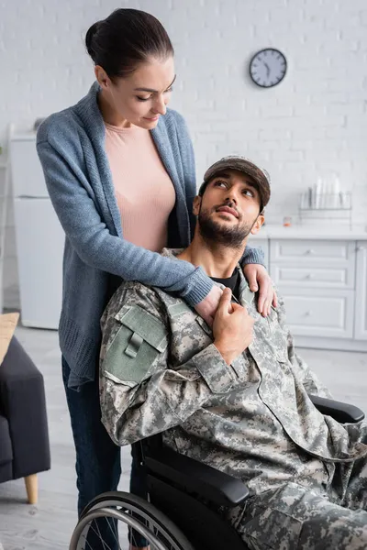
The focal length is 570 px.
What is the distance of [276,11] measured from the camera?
13.3 feet

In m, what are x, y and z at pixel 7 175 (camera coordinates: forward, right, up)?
(4.61, -1.43, 0.81)

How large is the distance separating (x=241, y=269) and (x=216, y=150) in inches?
115

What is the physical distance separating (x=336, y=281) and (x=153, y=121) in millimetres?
2734

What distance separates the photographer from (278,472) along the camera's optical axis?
1.31 metres

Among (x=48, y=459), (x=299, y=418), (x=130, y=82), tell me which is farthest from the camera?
(x=48, y=459)

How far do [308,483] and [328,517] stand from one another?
0.25 meters

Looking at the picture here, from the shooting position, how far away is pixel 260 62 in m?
4.16

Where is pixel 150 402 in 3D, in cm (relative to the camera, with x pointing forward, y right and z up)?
(125, -7, -28)

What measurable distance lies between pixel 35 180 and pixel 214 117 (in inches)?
56.7

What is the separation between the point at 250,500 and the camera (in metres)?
1.22

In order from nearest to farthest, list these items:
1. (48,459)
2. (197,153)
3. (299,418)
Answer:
(299,418), (48,459), (197,153)

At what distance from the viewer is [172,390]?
1.28 meters

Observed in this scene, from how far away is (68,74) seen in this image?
4.60m

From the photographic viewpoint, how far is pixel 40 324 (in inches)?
179

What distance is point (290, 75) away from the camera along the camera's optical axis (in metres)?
4.12

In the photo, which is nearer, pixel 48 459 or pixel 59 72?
pixel 48 459

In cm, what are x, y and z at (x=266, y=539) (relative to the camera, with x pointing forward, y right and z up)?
(115, 17, -54)

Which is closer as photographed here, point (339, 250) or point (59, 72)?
point (339, 250)

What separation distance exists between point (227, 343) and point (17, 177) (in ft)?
11.3

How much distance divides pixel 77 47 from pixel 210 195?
356cm

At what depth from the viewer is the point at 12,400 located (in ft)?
6.95

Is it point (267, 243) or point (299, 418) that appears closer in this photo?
point (299, 418)
